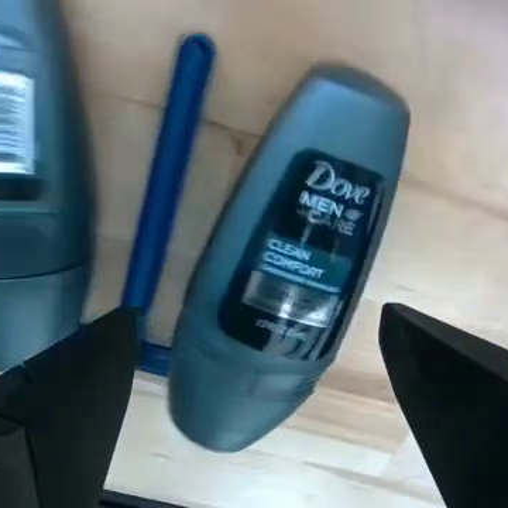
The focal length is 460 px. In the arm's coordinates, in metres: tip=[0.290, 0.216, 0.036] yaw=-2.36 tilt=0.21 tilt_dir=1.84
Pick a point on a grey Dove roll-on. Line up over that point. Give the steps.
Grey Dove roll-on: pixel (287, 254)
Going straight down, the gripper lands at: (271, 307)
Error right in the image ≈ 0.003 m
Error up in the image ≈ 0.013 m
Image right, in the arm's axes = (cos(yaw), sin(yaw)) = (cos(-2.36), sin(-2.36)) = (-0.710, -0.704)
Image up, in the arm's axes = (-sin(yaw), cos(yaw)) = (0.704, -0.710)
Move = error right × image right + error up × image up = 0.003 × (-0.710, -0.704) + 0.013 × (0.704, -0.710) = (0.007, -0.011) m
Target = tip + move = (0.290, 0.216) + (0.007, -0.011) = (0.297, 0.205) m
Distance to move = √(0.007² + (-0.011)²) = 0.013 m
Lined up before the move (within 0.02 m)? 0.013 < 0.02, so yes
